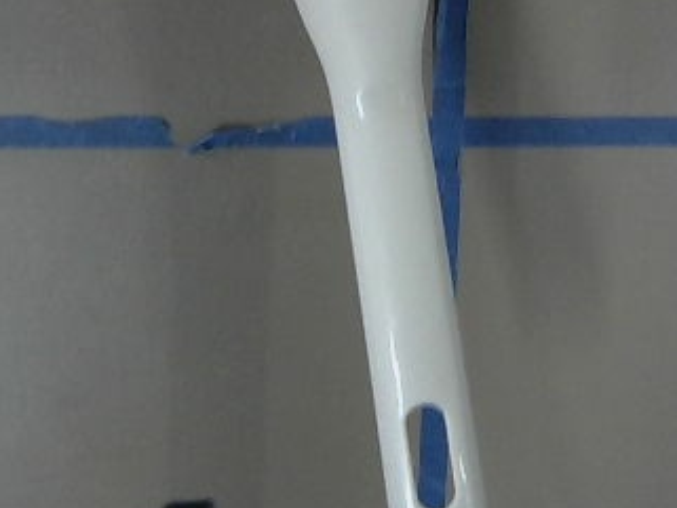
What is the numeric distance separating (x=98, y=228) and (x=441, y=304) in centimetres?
12.0

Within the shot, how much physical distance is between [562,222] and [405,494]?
10.9cm

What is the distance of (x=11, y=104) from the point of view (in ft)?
0.948

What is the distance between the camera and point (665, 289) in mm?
319

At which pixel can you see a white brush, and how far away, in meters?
(359, 36), 0.231 meters

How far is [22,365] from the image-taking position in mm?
321

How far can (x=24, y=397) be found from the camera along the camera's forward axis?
326 millimetres

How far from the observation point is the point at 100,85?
28.8 cm

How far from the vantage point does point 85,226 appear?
0.999 feet

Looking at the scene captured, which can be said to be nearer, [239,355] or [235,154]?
[235,154]

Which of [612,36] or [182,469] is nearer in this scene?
[612,36]

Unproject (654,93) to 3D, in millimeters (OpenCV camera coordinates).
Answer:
(98, -49, 293)

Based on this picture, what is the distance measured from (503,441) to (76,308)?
14.7 cm

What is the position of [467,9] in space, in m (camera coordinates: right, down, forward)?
(0.037, -0.072, 0.281)

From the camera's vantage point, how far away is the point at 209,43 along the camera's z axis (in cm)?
28.4

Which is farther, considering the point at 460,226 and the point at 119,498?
the point at 119,498

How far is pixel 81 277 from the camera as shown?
310 millimetres

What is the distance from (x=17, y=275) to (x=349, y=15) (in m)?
0.142
